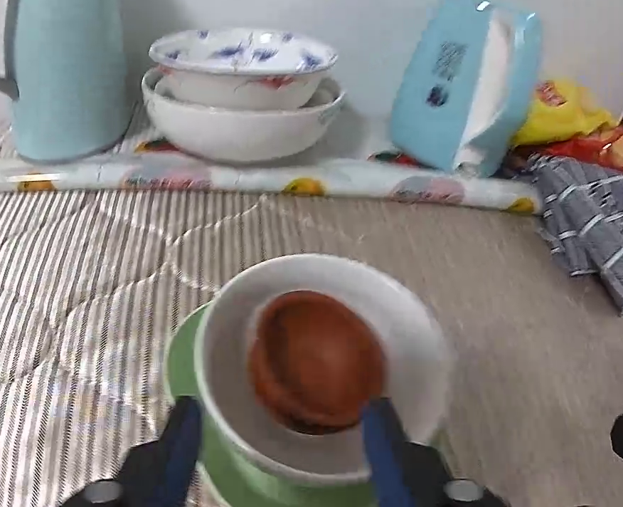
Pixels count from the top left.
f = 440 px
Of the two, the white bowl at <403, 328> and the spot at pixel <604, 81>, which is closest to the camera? the white bowl at <403, 328>
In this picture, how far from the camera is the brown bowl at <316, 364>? roughly 21.9 centimeters
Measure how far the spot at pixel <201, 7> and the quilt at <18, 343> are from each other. roughly 40.0 centimeters
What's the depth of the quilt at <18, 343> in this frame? roughly 24.3 centimeters
